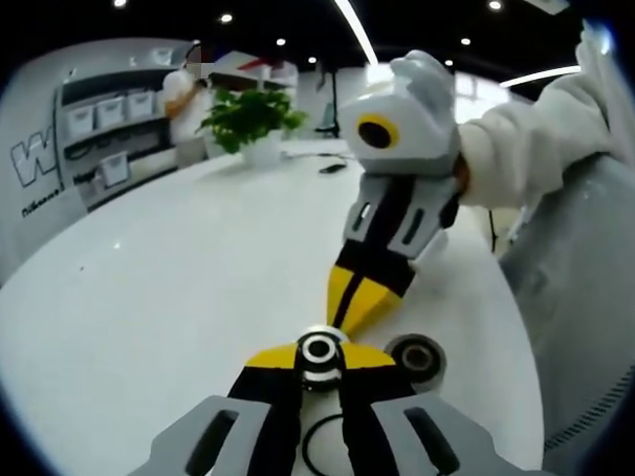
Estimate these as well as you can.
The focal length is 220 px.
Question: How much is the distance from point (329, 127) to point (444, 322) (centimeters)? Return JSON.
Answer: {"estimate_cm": 200.5}

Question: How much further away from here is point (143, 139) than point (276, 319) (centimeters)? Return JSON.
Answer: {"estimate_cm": 156.0}

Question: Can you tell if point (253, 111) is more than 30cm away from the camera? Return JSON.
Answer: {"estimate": true}

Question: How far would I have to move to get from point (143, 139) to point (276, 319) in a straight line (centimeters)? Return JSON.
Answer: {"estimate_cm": 271.4}

